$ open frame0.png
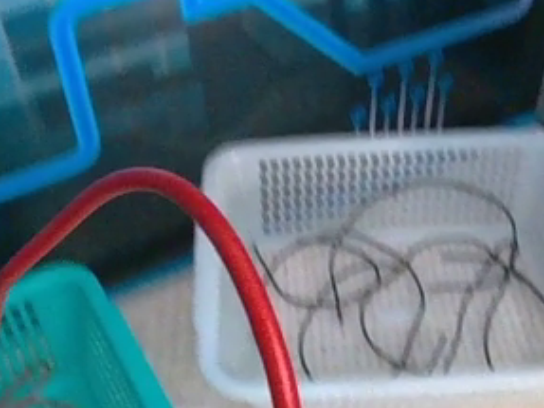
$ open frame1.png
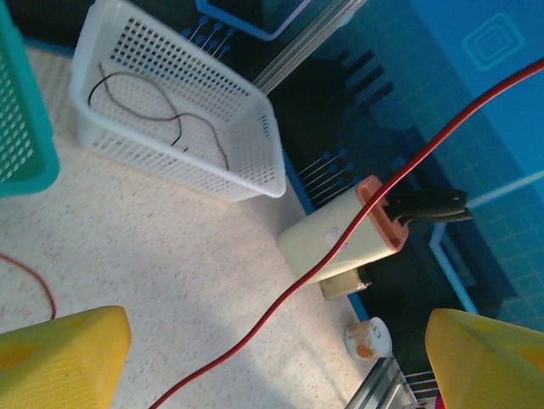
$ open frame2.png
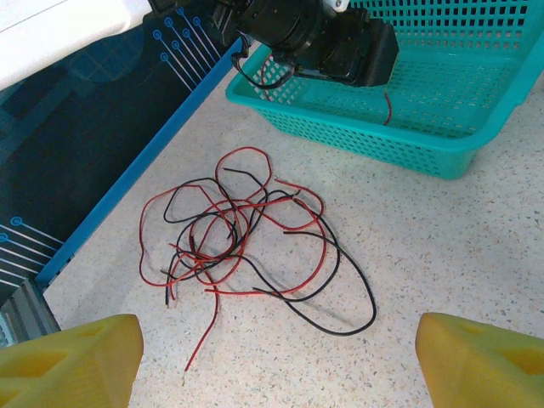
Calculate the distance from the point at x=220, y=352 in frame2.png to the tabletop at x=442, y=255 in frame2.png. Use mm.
266
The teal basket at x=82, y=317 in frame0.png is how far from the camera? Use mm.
584
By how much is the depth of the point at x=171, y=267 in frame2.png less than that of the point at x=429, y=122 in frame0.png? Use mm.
319
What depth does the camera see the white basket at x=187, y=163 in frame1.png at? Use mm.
468
